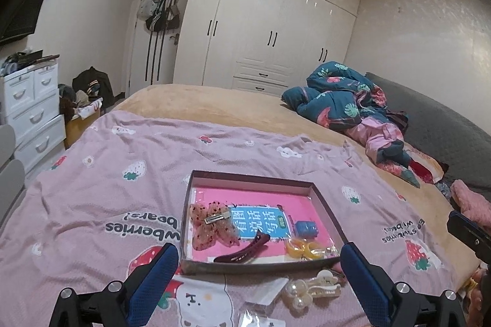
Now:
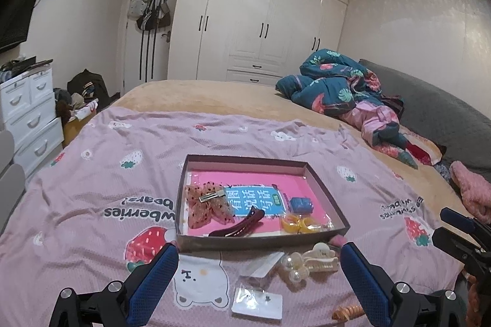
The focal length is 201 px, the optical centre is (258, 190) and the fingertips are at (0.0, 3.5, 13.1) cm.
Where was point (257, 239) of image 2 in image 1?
[262, 266]
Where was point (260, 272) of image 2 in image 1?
[265, 299]
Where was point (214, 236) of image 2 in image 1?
[220, 262]
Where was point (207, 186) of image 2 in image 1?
[213, 206]
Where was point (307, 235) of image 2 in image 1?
[311, 261]
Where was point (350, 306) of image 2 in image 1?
out of view
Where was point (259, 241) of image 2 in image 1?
[264, 267]
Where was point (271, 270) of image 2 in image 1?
[275, 297]
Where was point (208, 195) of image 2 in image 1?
[214, 216]
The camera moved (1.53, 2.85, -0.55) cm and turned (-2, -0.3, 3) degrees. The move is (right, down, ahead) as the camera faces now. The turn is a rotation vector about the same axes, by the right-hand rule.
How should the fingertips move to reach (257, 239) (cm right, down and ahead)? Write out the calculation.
Same point in image 1: (262, 266)
Lens distortion: too large to triangulate
Estimated depth ≈ 28.9 cm
Right of the camera ≈ -0.1 cm
Down from the camera ≈ 7.2 cm
From the fingertips = (right, down, depth) - fingertips = (-0.1, 7.2, 28.9) - (0.0, 3.5, 13.1) = (-0.1, 3.7, 15.8) cm
Is that point where the fingertips would close? no
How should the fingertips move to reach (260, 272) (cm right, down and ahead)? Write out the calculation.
Same point in image 1: (265, 299)
Lens distortion: too large to triangulate
Estimated depth ≈ 25.3 cm
Right of the camera ≈ 0.3 cm
Down from the camera ≈ 11.0 cm
From the fingertips = (right, down, depth) - fingertips = (0.3, 11.0, 25.3) - (0.0, 3.5, 13.1) = (0.3, 7.5, 12.2) cm
Is that point where the fingertips would close? no
